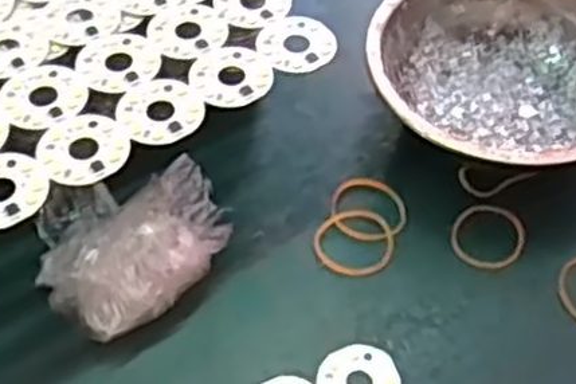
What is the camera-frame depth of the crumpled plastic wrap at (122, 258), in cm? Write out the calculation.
Edges: (35, 285), (213, 201)
Actual span parallel to the image plane ≈ 7.9 cm
Span in the image = sqrt((213 - 35)^2 + (285 - 201)^2) = 197 px
Focal length ≈ 890 px
Depth = focal length * actual span / span in the image = 890 * 7.9 / 197 = 35.7 cm
